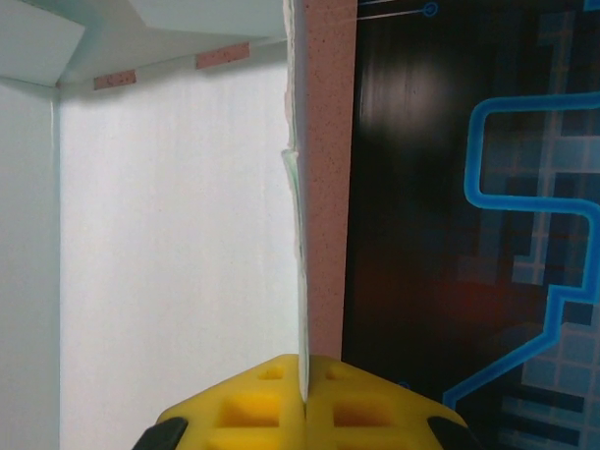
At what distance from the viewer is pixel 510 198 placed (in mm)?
464

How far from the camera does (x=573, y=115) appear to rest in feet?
1.411

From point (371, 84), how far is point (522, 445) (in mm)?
509

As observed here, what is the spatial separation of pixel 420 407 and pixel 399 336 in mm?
498

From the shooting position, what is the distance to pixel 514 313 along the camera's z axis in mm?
472

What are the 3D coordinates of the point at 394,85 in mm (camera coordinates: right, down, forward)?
(125, -183, 509)

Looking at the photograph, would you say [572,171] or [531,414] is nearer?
[572,171]

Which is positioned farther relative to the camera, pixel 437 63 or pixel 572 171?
pixel 437 63

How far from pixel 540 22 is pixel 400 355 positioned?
0.446m

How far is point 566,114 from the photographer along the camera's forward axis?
43.3 centimetres

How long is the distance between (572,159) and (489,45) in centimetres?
16.5

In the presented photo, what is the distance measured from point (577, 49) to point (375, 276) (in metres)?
0.354

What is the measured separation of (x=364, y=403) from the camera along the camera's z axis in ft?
0.234

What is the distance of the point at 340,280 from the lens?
0.517m

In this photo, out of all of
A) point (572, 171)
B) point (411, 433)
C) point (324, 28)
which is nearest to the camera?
point (411, 433)

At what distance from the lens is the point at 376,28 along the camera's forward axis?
51.2 cm

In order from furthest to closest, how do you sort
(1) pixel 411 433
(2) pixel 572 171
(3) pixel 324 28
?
(2) pixel 572 171 > (3) pixel 324 28 > (1) pixel 411 433

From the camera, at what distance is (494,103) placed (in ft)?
1.517

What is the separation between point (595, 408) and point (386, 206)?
1.123 feet

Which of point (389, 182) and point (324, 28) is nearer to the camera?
point (324, 28)

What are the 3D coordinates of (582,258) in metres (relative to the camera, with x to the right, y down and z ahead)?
(0.326, 0.039, 0.437)

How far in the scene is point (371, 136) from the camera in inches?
20.78

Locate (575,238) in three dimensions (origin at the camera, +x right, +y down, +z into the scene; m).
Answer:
(0.319, 0.015, 0.439)
